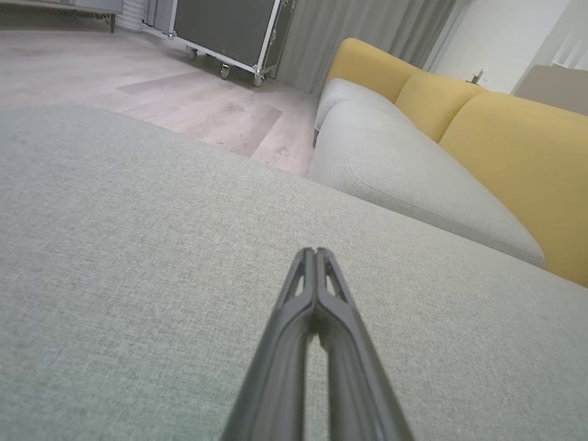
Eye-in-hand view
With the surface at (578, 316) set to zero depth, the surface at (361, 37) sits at 2.82 metres.
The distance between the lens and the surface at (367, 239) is 0.31 metres.
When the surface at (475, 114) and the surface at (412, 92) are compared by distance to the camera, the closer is the surface at (475, 114).
